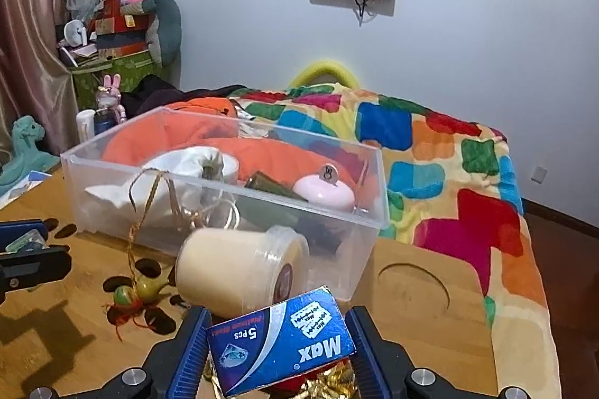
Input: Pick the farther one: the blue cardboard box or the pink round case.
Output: the pink round case
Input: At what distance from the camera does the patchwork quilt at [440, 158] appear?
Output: 648 mm
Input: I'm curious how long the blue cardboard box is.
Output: 47 mm
